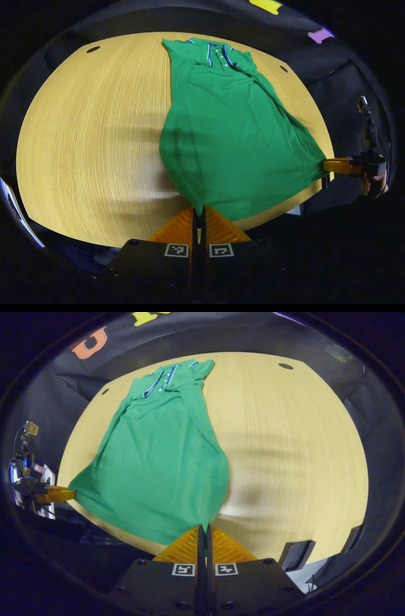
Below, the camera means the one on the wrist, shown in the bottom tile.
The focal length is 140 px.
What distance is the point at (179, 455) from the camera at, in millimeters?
224 mm.
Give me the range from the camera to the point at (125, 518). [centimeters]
20.4 cm.
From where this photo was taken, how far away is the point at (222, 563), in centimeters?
6.4 cm.
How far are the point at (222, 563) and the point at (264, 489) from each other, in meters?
0.144 m.
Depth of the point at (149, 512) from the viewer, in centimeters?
20.1 cm.
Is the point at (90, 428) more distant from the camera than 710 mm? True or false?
False.
